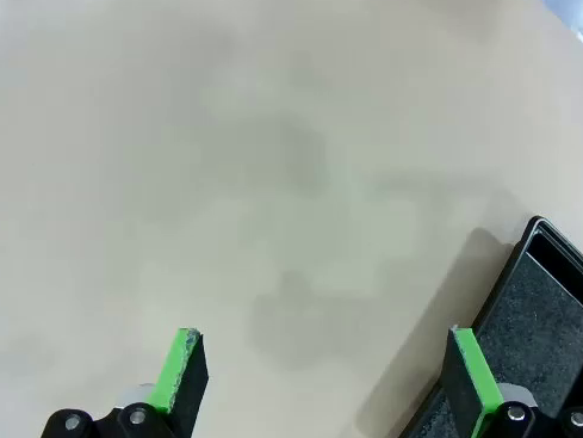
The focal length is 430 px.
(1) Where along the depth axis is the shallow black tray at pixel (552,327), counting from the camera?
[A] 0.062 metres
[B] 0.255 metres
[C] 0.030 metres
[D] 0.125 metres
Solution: B
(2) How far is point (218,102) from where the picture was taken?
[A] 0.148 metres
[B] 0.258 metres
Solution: B
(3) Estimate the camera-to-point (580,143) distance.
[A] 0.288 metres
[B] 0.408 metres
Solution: A
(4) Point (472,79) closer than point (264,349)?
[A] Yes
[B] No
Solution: B
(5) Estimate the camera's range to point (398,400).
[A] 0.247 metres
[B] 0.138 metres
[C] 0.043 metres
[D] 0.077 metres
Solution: A
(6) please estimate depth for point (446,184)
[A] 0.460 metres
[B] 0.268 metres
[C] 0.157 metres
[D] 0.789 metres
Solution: B
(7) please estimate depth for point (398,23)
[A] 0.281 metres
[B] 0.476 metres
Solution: A
